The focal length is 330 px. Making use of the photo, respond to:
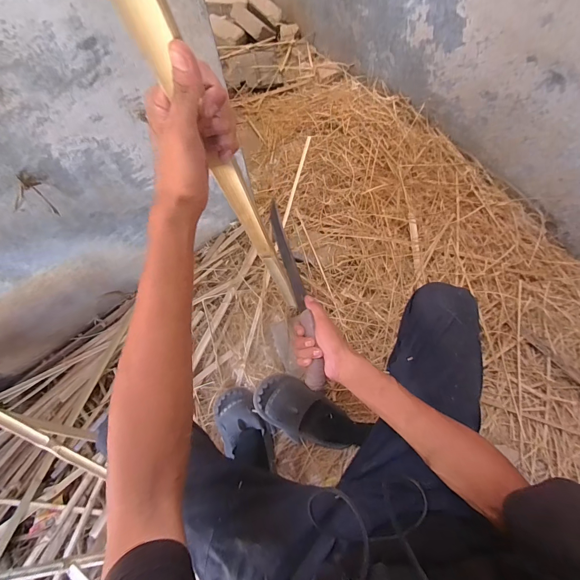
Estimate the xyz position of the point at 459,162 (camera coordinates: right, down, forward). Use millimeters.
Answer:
(566, -425, 1114)

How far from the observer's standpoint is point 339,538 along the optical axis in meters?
0.49

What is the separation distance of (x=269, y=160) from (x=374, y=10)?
58.2 cm

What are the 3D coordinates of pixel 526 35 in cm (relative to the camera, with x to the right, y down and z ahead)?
(56.8, -61.2, 79.9)

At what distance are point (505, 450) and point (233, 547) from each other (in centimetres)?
74.6

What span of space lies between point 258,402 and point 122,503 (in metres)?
0.59

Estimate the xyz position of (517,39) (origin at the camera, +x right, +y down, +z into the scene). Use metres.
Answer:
(0.561, -0.615, 0.819)

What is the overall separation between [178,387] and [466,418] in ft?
1.44

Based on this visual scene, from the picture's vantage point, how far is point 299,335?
0.56m

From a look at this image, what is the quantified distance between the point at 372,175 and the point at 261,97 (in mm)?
602

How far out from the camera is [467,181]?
1.09 meters

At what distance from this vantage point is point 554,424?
2.811 feet

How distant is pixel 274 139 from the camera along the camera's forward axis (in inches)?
50.49

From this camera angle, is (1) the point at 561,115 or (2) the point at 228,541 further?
(1) the point at 561,115

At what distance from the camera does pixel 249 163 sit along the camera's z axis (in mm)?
1236

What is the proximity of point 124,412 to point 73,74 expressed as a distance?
0.55 metres

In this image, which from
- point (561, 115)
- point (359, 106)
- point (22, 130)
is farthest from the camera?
point (359, 106)

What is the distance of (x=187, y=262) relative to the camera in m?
0.33

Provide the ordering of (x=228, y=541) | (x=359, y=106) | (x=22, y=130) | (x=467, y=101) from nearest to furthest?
(x=228, y=541) < (x=22, y=130) < (x=467, y=101) < (x=359, y=106)

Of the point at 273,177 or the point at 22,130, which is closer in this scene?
the point at 22,130

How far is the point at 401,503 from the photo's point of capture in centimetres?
50.8

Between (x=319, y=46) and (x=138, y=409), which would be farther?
(x=319, y=46)

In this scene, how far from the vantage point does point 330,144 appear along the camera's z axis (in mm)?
1183
